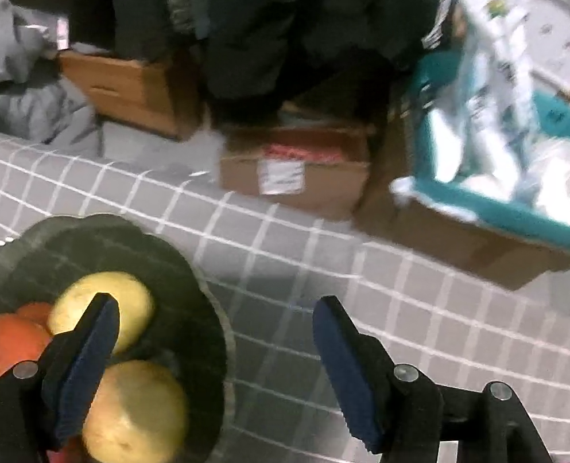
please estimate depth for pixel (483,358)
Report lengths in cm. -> 25.6 centimeters.
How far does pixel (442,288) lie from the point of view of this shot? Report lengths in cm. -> 27.0 centimeters.
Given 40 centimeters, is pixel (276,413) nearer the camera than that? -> Yes.
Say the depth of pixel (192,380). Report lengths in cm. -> 22.8 centimeters.
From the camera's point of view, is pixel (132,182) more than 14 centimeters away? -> Yes.
